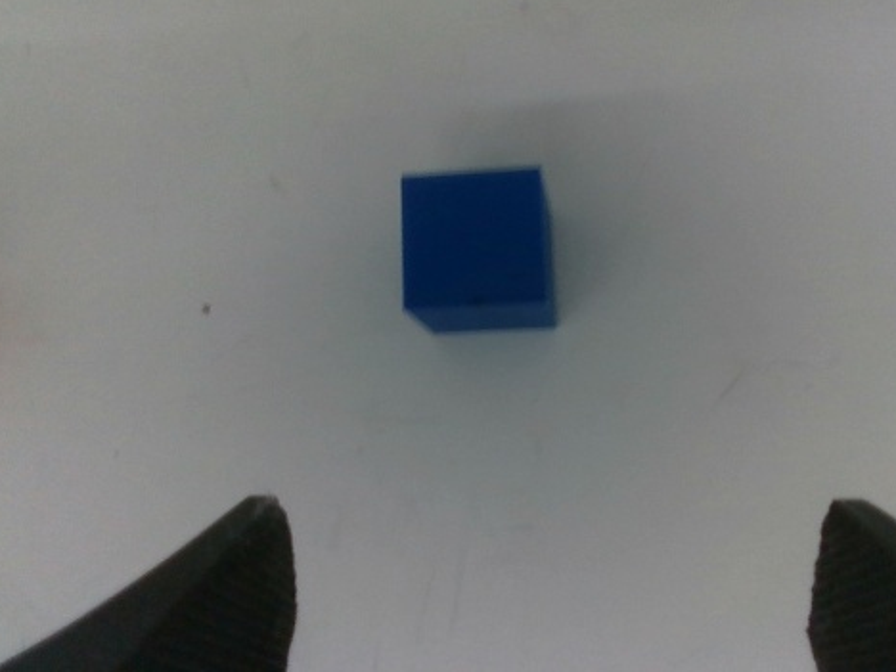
Give me the side offset to the blue cube, measured from the fingertips. (in inches) Answer in JSON. Count left as positive.
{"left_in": 0.7}
What's the approach-axis offset to the blue cube from the fingertips? (in inches) Answer in JSON.
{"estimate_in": 7.8}
